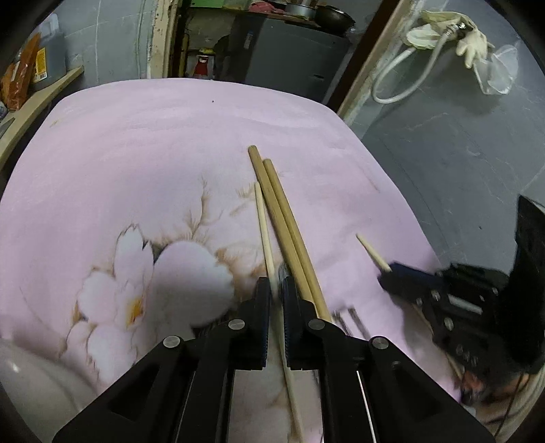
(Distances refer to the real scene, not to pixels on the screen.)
The point at (415, 85) lies at a distance from the point at (328, 327) of about 81.6 cm.
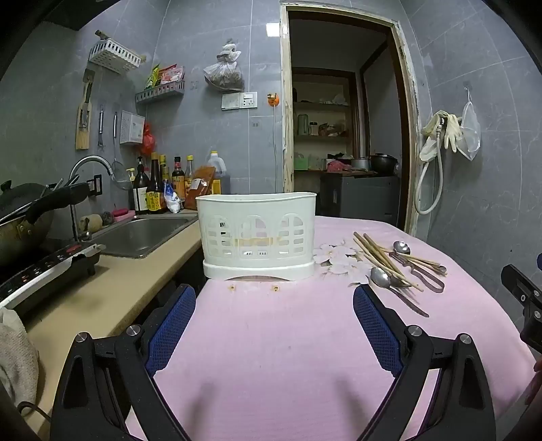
The point at (382, 167) lies at a distance from the point at (428, 285) of about 130.6 cm.
